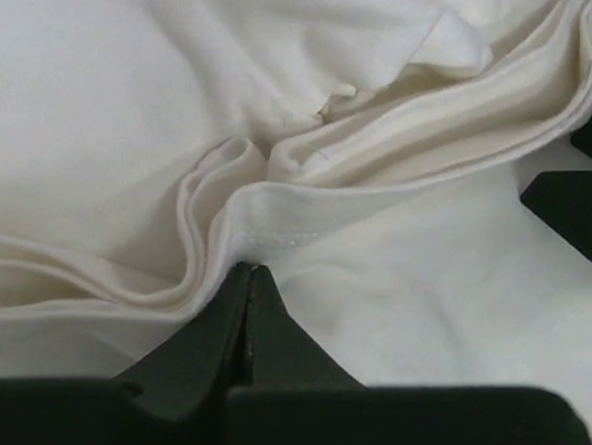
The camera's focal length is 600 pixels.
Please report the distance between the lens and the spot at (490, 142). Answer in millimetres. roughly 164mm
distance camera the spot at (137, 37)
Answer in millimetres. roughly 112mm
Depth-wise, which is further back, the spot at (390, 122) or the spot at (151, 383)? the spot at (390, 122)
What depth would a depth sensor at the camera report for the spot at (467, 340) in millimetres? roughly 196mm
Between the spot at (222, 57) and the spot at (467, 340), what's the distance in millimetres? roughly 126mm
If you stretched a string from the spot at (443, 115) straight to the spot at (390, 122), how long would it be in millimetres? roughly 19mm
